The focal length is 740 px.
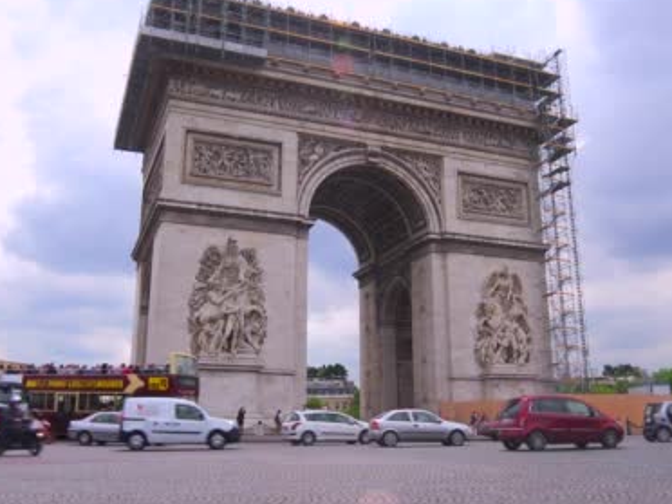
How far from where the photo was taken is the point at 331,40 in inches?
1292

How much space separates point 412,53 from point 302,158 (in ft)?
27.6

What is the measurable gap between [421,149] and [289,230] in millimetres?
7385

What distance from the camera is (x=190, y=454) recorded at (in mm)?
17537

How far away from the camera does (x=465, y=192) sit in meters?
32.9

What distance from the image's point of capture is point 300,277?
2907 centimetres

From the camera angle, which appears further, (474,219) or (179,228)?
(474,219)

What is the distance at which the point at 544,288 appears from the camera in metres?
33.1

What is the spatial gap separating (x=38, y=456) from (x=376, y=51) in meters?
23.0

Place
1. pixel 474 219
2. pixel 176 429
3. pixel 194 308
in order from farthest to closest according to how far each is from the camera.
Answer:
1. pixel 474 219
2. pixel 194 308
3. pixel 176 429

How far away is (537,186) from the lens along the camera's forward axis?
34440 millimetres

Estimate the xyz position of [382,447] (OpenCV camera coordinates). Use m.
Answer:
(1.36, 5.75, 21.89)

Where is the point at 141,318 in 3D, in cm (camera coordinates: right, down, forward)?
(-852, 293, 3287)

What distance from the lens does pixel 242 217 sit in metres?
28.5

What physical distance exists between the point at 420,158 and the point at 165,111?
35.9 feet

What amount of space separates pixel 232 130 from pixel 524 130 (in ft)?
46.1

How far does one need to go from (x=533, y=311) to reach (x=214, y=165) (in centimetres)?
1518

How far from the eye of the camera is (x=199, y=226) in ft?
91.1

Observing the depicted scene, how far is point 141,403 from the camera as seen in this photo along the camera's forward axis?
20.2 meters

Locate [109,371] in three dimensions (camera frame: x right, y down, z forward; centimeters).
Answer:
(-813, 428, 2687)

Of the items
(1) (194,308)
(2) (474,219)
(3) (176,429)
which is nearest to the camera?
(3) (176,429)

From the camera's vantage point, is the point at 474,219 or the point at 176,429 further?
the point at 474,219

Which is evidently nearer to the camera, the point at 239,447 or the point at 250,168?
the point at 239,447
